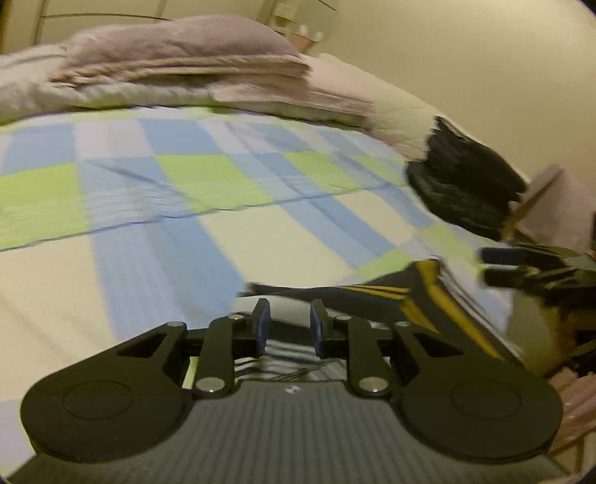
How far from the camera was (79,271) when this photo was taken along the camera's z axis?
205 mm

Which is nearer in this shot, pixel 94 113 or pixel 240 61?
pixel 94 113

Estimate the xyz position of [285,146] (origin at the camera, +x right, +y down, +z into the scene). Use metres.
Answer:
(-0.024, -0.230, 0.652)

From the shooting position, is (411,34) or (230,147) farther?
(411,34)

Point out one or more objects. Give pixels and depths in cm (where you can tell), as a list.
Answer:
- checked bed sheet (186, 230): 31.2 cm
- striped garment (421, 297)

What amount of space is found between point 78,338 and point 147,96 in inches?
23.81

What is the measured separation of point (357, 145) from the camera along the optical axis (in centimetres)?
91.8

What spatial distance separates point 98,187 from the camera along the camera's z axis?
302mm

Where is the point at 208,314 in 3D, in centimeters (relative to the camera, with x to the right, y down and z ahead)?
(-7.8, 6.7, 23.7)

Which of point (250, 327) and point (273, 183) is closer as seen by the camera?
point (250, 327)

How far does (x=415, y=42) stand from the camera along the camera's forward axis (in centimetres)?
112.0

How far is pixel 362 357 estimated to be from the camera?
7.3 centimetres

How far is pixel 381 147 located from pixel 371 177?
0.426 m

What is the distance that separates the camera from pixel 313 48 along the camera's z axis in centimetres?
158.8

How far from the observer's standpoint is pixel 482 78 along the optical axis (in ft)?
3.031

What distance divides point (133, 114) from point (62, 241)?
41.9 centimetres

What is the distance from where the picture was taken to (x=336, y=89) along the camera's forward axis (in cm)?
89.4

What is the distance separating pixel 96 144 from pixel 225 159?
0.247 metres
